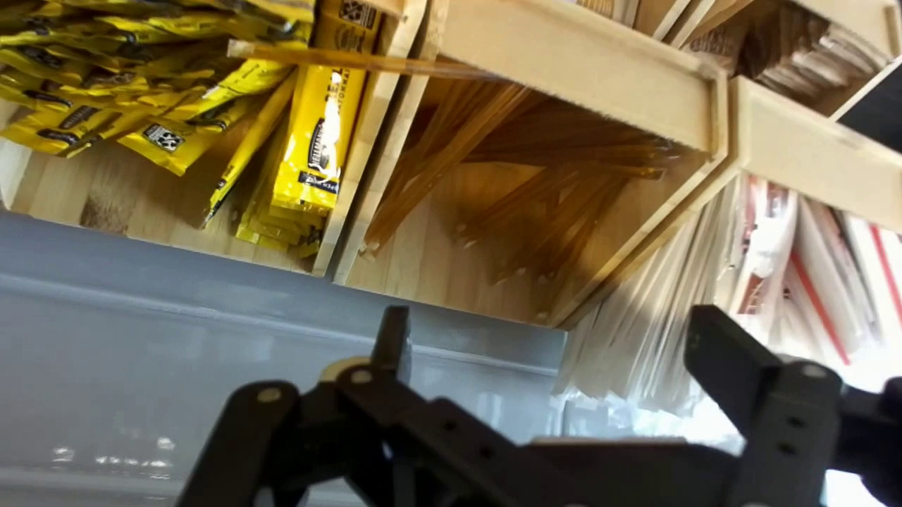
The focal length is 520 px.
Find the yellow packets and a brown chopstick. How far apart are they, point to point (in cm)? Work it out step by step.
Yellow packets: at (177, 92), depth ≈ 21.9 cm
Brown chopstick: at (373, 62), depth ≈ 20.4 cm
Offset across the image ≈ 8.6 cm
Depth offset = 21.9 - 20.4 = 1.5 cm
Straight-line distance = sqrt(offset across the image^2 + depth offset^2) = sqrt(8.6^2 + 1.5^2) = 8.7 cm
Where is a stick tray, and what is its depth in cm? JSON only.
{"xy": [578, 63], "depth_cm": 24.0}
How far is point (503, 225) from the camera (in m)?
0.37
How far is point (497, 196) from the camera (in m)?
0.37
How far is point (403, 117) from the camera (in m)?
0.23
